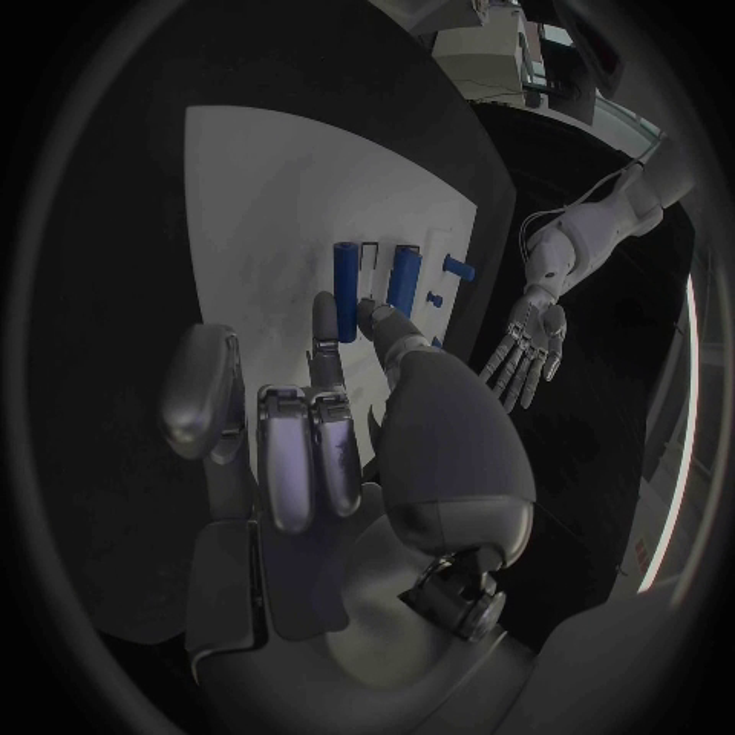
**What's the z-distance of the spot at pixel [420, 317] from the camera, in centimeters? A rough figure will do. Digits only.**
28

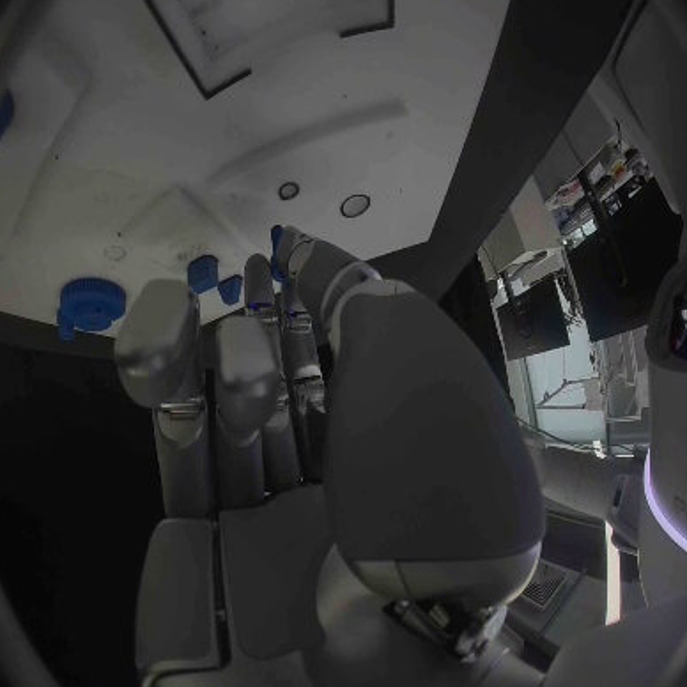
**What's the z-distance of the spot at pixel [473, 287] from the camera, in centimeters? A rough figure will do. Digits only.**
135

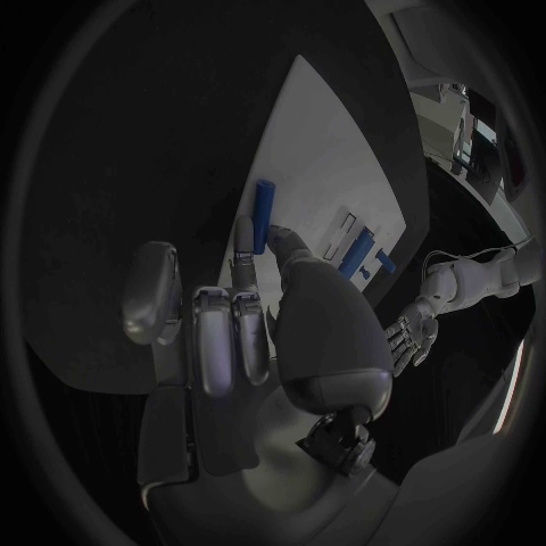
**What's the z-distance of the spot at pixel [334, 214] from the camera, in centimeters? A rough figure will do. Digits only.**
16

